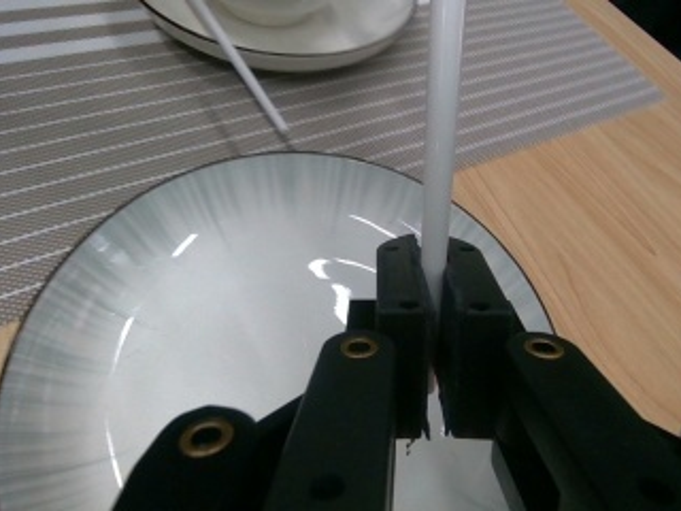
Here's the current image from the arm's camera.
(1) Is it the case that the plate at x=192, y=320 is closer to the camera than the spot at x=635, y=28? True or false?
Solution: True
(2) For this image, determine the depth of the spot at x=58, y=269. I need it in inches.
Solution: 6.2 in
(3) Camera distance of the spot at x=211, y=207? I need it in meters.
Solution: 0.191 m
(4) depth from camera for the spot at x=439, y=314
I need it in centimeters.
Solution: 9.2 cm
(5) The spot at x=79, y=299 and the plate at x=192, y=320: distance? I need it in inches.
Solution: 1.5 in
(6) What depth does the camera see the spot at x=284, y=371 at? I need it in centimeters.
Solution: 17.8 cm
